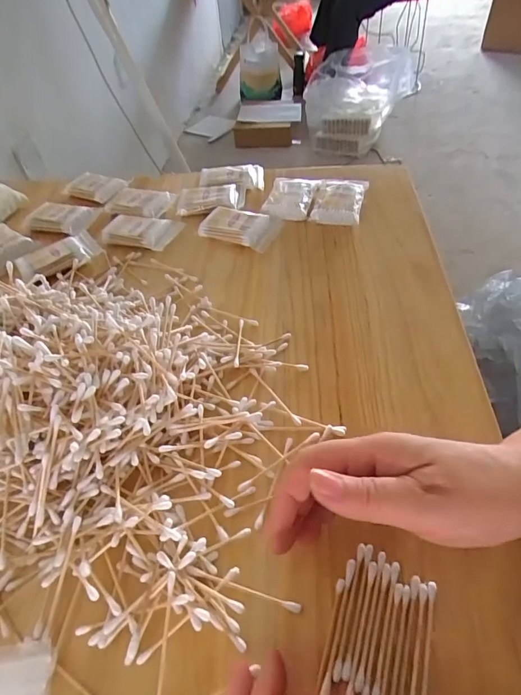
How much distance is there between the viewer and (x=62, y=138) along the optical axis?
1176 mm

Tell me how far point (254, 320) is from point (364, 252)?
0.521 ft

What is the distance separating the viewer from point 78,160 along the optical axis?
122.2cm

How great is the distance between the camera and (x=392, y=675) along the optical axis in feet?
0.728

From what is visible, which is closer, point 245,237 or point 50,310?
point 50,310

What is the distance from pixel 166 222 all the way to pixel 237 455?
0.331m

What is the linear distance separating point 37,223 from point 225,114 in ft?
5.737

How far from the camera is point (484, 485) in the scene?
200mm

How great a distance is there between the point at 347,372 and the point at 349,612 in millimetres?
182

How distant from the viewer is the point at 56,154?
1.225 metres

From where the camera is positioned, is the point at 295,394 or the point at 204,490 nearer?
the point at 204,490

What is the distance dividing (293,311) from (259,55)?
5.952 ft

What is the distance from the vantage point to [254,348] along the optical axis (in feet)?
1.244

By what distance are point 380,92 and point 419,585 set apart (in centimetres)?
195.7

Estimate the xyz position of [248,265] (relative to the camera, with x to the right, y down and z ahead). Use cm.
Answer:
(-1.3, -9.1, 46.7)

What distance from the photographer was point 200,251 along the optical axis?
0.490 metres

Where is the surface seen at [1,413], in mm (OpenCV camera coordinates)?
(-179, 46, 288)

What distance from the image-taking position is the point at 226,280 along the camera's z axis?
1.483 feet

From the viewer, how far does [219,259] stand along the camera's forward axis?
18.95 inches

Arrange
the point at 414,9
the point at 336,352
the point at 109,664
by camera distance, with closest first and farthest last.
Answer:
the point at 109,664 < the point at 336,352 < the point at 414,9

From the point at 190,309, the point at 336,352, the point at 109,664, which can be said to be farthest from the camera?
the point at 190,309

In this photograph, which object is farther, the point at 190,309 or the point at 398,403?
the point at 190,309

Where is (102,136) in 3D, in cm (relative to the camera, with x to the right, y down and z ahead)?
(-43.0, -57.6, 113.6)
